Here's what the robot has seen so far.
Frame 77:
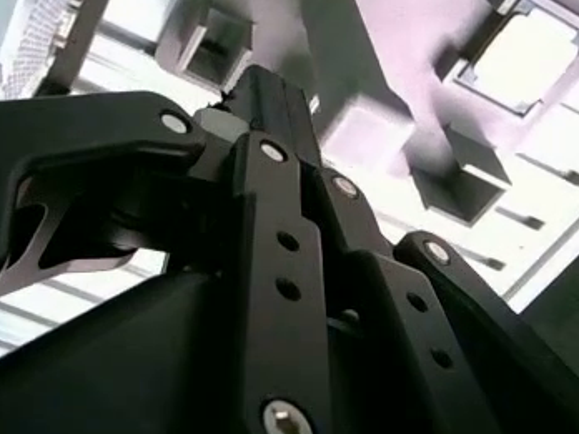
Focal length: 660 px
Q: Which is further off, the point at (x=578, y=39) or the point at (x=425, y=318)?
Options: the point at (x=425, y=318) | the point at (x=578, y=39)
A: the point at (x=578, y=39)
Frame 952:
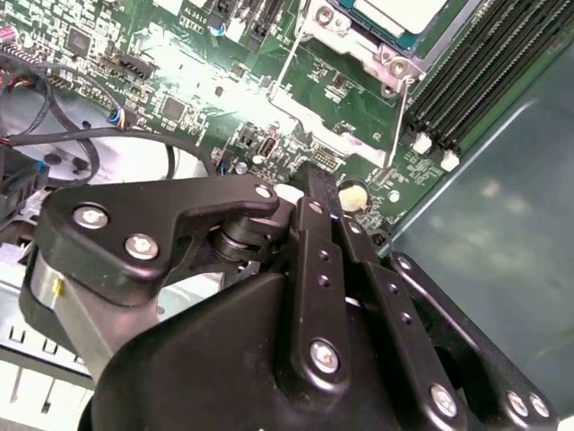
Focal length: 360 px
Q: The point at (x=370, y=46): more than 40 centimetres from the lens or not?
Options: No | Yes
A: No
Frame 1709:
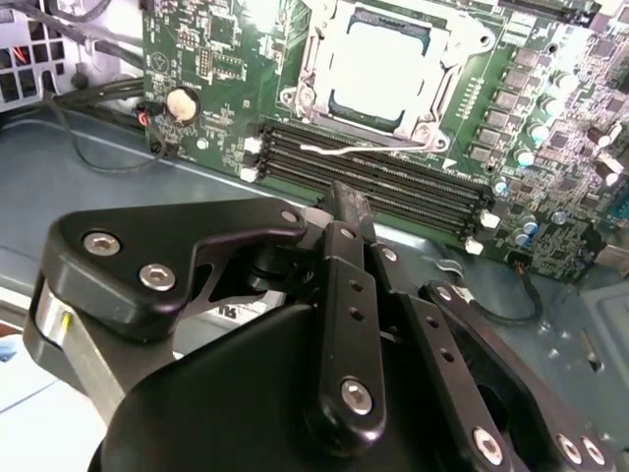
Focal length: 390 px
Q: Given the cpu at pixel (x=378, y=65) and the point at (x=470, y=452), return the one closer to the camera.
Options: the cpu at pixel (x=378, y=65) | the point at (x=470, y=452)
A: the point at (x=470, y=452)
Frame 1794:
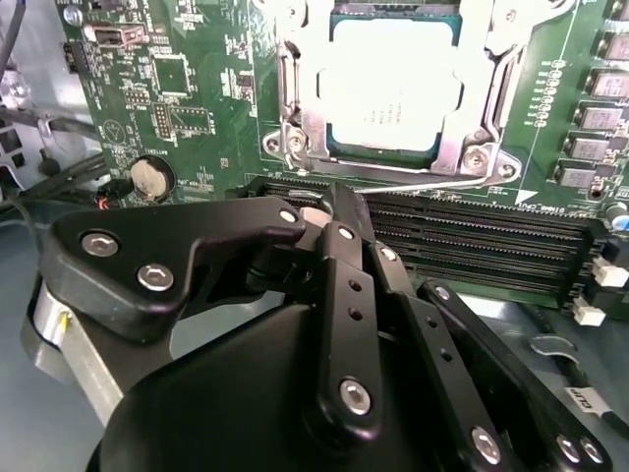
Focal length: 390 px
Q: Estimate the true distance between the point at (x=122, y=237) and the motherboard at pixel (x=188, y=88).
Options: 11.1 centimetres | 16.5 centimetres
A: 11.1 centimetres
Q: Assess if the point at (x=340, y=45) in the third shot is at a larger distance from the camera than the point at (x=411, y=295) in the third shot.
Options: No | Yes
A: Yes
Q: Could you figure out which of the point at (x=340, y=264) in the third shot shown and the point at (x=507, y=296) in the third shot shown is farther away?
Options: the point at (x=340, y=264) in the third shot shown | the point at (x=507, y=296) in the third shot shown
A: the point at (x=507, y=296) in the third shot shown
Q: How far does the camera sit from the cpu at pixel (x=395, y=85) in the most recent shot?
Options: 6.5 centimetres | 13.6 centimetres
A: 13.6 centimetres
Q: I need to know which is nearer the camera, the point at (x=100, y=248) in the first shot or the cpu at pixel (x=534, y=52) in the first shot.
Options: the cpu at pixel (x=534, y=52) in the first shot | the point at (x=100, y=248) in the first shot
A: the point at (x=100, y=248) in the first shot
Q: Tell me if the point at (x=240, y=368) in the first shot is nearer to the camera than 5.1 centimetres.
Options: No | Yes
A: No
